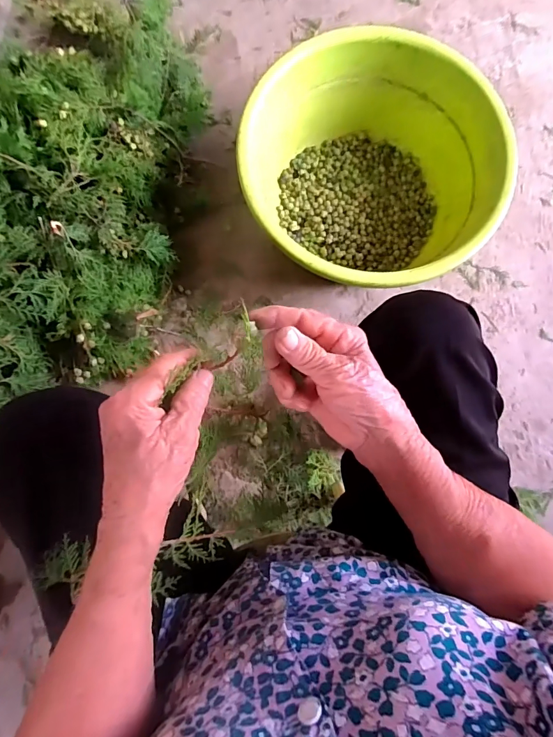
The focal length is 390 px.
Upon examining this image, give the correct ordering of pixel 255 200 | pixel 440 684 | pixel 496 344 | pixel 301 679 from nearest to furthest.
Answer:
pixel 440 684, pixel 301 679, pixel 255 200, pixel 496 344

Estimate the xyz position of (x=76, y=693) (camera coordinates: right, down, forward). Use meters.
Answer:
(-0.118, 0.192, 0.232)

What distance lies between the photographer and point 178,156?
0.78 m

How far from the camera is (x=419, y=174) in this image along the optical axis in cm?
81.6

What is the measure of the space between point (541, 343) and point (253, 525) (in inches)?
26.62

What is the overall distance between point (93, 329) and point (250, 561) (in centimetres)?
50.9

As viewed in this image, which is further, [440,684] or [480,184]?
[480,184]

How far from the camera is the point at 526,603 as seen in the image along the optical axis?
0.27 meters

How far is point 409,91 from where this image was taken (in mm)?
738

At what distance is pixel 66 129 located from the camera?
0.72m

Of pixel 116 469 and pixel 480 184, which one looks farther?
pixel 480 184

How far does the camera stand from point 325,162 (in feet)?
2.70

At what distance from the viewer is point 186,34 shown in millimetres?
858

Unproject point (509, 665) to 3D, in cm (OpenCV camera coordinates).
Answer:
(12.9, 16.5, 21.8)

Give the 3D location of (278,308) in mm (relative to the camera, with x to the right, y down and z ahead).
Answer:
(1, -45, 292)

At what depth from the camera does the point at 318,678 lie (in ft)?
0.76

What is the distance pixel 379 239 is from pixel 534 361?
0.40 metres

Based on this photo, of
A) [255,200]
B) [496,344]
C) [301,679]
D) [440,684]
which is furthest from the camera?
[496,344]

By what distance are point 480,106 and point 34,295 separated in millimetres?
821

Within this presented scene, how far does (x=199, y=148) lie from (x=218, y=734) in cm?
87.2

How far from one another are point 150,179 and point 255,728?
0.81 metres

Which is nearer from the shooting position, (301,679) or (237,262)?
(301,679)

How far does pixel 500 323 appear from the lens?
2.629 feet
